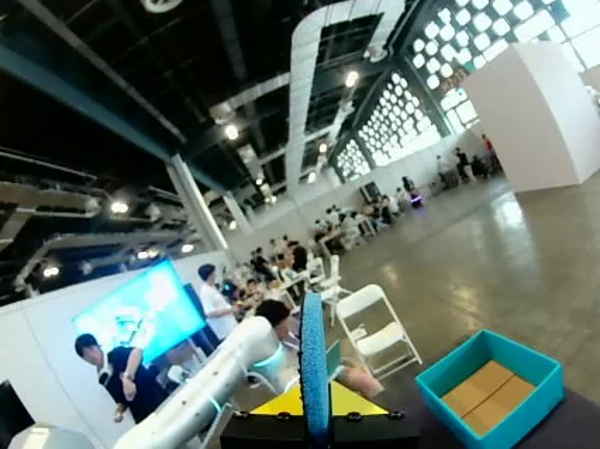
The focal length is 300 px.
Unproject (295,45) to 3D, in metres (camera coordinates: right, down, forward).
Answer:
(-0.161, -3.607, 5.168)

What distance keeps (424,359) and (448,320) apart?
2.037 ft

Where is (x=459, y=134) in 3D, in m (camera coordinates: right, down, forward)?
(4.385, -2.719, 7.256)

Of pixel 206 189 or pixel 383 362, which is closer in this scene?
pixel 383 362

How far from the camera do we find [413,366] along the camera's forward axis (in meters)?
2.19

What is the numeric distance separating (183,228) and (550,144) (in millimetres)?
8814

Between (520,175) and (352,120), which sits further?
(352,120)

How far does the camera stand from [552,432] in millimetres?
386

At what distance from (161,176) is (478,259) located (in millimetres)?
7017

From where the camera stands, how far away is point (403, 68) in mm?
7294

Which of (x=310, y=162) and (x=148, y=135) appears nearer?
(x=148, y=135)

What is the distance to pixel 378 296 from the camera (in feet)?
7.82

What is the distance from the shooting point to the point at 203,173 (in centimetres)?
777.0

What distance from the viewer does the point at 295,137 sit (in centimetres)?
810.9

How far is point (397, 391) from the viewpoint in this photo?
0.96 metres

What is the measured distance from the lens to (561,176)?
393.7 centimetres

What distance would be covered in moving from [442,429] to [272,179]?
8.14 metres

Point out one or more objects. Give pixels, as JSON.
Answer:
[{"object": "thin blue insole", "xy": [314, 338]}]
